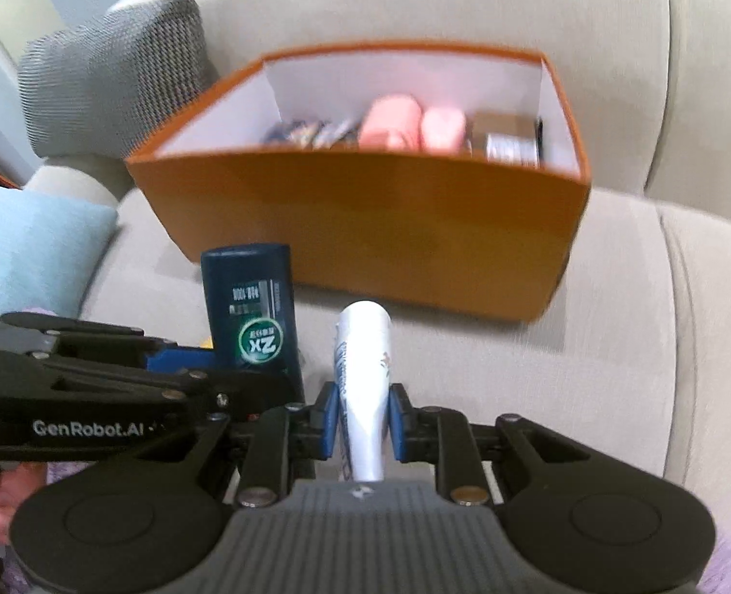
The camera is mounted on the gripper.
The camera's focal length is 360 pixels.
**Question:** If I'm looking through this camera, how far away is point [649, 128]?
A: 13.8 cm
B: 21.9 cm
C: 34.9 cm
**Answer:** B

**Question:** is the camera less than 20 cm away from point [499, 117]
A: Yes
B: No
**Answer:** B

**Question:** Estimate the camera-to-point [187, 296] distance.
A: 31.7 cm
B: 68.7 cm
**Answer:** A

